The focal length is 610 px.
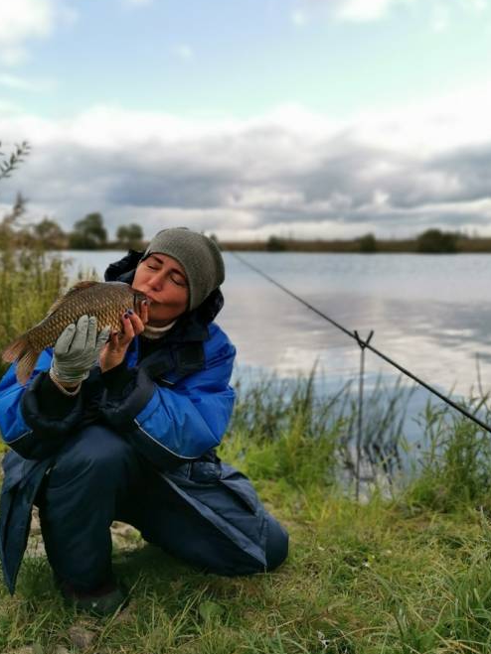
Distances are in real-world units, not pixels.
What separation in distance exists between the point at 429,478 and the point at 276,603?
2446mm

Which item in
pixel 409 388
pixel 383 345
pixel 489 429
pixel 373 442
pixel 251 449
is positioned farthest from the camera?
pixel 383 345

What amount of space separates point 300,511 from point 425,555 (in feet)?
3.99

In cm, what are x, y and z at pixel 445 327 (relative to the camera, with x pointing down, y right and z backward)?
(2, 474, -1471)

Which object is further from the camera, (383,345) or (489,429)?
(383,345)

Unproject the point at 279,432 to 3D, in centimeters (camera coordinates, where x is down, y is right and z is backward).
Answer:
(107, 35, -625)

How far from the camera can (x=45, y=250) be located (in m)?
8.51

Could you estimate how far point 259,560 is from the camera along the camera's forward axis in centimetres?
261

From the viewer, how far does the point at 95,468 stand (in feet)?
7.56

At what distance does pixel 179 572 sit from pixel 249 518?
470 mm

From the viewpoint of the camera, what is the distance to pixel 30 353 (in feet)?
7.38

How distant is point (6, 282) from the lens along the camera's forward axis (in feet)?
22.3

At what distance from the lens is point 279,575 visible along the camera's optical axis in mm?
3013

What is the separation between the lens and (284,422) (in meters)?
6.51

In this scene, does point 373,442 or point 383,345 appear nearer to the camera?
point 373,442

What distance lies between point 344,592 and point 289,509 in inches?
63.2

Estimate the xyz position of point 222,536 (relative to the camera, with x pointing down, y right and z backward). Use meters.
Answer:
(0.87, -0.10, -2.55)

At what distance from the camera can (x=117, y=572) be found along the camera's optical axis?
282 cm

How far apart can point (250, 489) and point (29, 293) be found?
4586 mm

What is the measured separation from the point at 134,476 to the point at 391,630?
1090 mm

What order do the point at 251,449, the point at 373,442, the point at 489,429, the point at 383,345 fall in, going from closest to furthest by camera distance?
the point at 489,429 < the point at 251,449 < the point at 373,442 < the point at 383,345

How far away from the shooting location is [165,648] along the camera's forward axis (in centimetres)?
227
